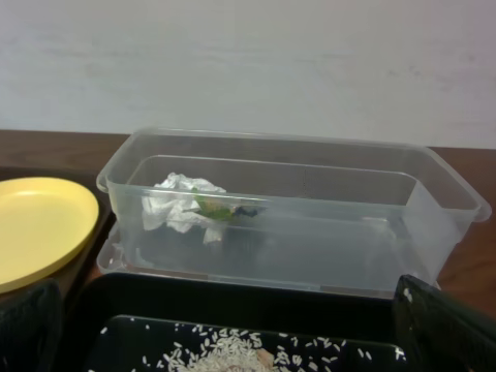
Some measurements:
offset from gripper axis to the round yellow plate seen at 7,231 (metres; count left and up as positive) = (0.23, -0.13)
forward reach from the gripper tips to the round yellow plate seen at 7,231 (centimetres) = 24
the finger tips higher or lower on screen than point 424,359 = higher
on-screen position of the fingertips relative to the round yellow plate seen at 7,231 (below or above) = below
